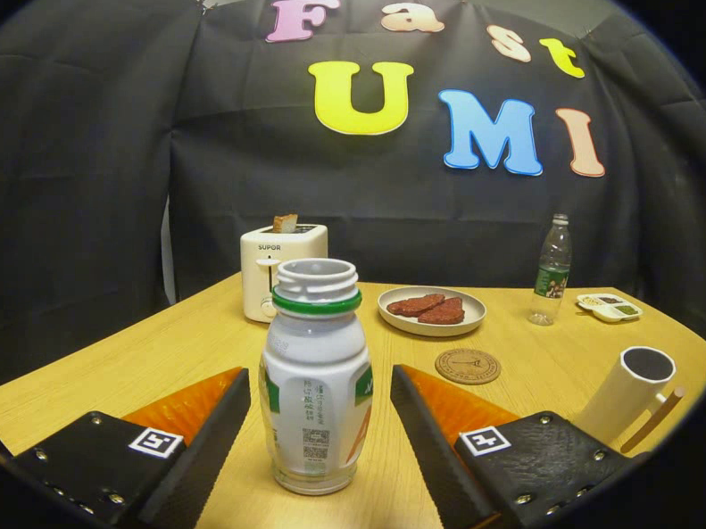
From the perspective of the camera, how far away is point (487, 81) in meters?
0.70

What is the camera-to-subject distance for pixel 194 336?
400mm

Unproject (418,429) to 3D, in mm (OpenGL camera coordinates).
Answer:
(30, -81, -105)

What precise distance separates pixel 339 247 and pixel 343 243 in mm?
17

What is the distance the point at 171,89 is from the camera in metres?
0.64

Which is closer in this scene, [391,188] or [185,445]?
[185,445]

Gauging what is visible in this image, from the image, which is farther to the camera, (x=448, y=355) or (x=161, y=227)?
(x=161, y=227)

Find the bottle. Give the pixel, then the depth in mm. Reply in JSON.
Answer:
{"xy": [315, 387], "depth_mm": 114}

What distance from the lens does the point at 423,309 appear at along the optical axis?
1.704 ft

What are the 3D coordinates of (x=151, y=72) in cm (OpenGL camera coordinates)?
(-60.0, 67.9, -53.5)

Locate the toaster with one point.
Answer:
(272, 268)

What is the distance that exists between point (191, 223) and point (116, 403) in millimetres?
707

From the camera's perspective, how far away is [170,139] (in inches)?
27.99

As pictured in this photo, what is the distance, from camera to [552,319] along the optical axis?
0.45m

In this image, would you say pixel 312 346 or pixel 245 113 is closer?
pixel 312 346

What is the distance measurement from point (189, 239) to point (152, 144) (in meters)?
0.36

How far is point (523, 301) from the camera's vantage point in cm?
56.9

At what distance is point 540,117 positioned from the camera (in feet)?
2.33

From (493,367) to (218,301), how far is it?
523 mm
